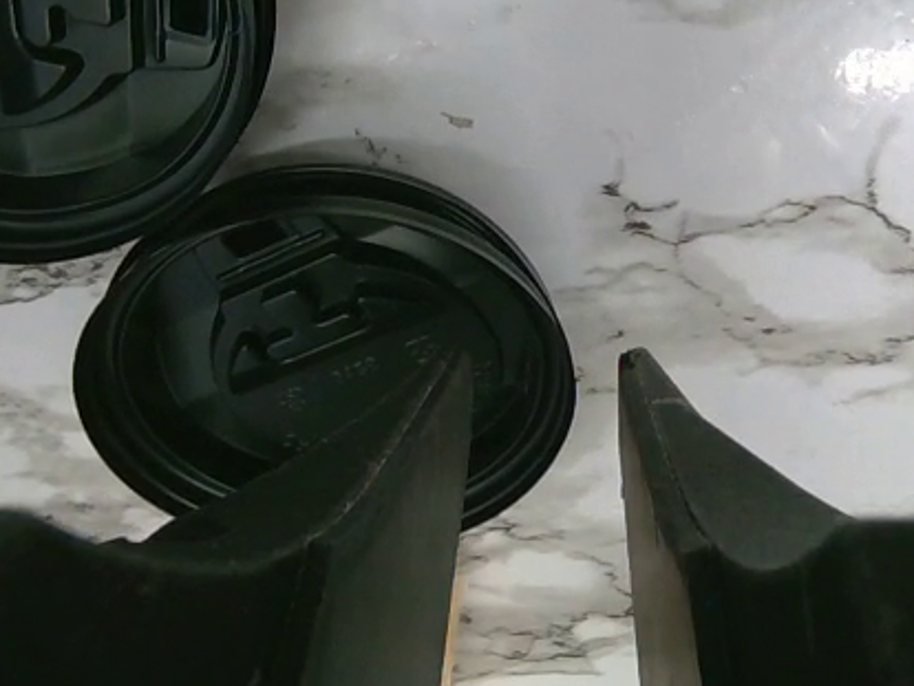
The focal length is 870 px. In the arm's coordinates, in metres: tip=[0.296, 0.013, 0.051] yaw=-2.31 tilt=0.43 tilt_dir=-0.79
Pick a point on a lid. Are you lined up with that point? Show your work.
Lid: pixel (261, 320)
Spot straight below the gripper: (544, 302)
Gap right in the picture ≈ -0.057 m
Gap up in the picture ≈ -0.004 m
Picture right, in the arm's axes = (cos(yaw), sin(yaw)) = (cos(-2.31), sin(-2.31)) = (-0.674, -0.739)
Picture up, in the arm's axes = (-sin(yaw), cos(yaw)) = (0.739, -0.674)
Move = gap right × picture right + gap up × picture up = -0.057 × (-0.674, -0.739) + (-0.004) × (0.739, -0.674) = (0.035, 0.045) m
New position = tip + move = (0.296, 0.013) + (0.035, 0.045) = (0.331, 0.058) m
Distance to move = √(0.035² + 0.045²) = 0.057 m
Lined up (within 0.02 m)? 0.057 ≥ 0.02, so no
